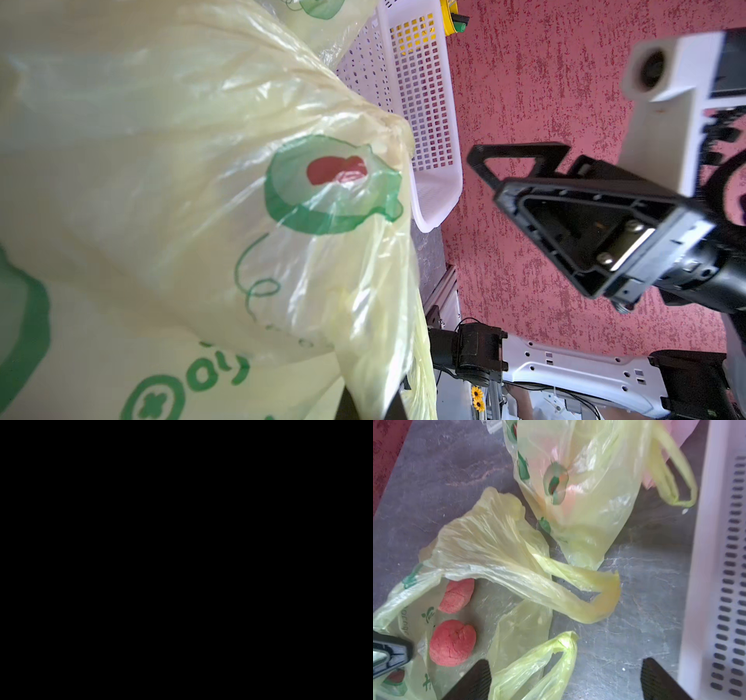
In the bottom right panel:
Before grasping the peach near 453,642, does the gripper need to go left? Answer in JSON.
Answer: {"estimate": true}
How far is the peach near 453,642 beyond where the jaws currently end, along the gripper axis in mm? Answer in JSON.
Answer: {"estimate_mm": 140}
